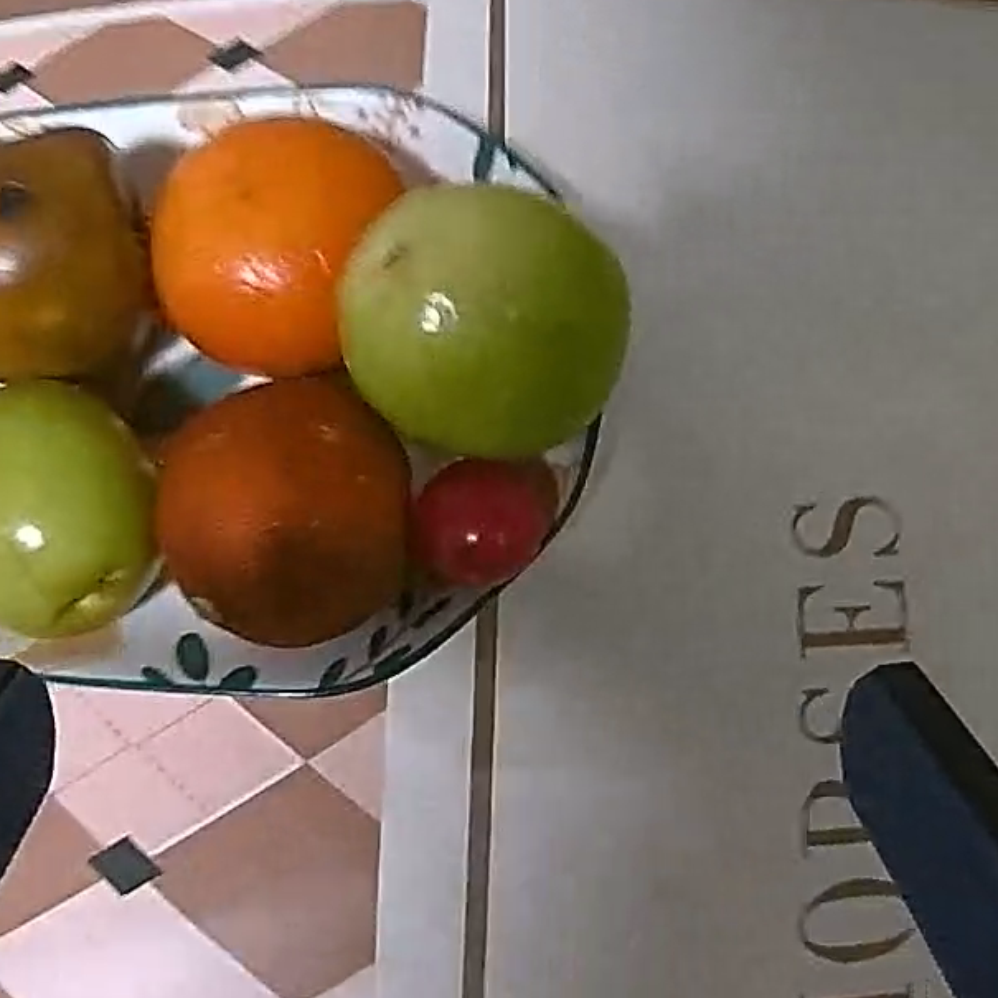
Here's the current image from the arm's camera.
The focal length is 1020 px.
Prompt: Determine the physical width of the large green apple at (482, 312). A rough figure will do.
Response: 6cm

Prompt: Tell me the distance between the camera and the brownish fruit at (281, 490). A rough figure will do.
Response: 19cm

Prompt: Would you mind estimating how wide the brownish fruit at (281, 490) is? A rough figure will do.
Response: 5cm

